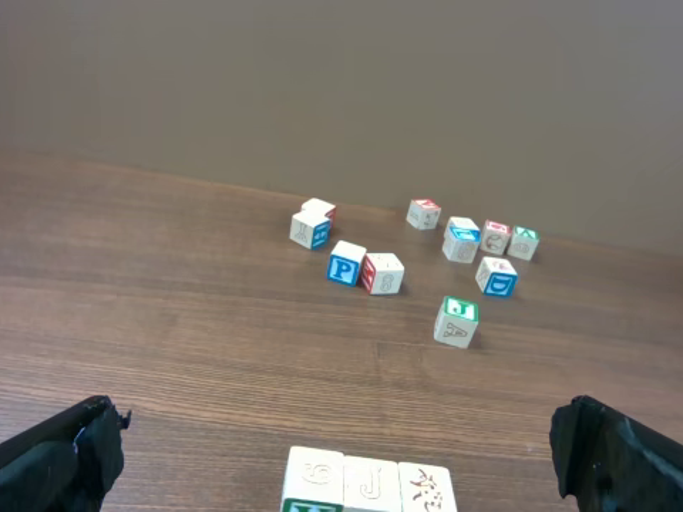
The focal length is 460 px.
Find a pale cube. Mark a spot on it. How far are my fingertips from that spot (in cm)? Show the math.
Where the fingertips would meet: pixel (341, 420), depth ≈ 9.5 cm
Pale cube: pixel (370, 474), depth ≈ 24.6 cm
Ahead = object depth - fingertip depth = 24.6 - 9.5 = 15.1 cm
Right of the fingertips ≈ 1.4 cm
Down from the fingertips ≈ 8.2 cm
Distance = √(ahead² + right² + down²) = √(15.1² + 1.4² + 8.2²) = 17.2 cm
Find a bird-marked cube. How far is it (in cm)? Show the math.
Location: (313, 475)
Opposite edges: (285, 478), (344, 482)
Span in pixels = √((344 - 285)² + (482 - 478)²) = 59 px
Actual span ≈ 3.0 cm
Depth = focal length × actual span / span in pixels = 460 × 3.0 / 59 = 23.4 cm
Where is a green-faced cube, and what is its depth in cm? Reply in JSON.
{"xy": [525, 236], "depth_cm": 57.4}
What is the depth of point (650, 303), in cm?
54.9
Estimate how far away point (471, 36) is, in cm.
53.3
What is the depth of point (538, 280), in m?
0.54
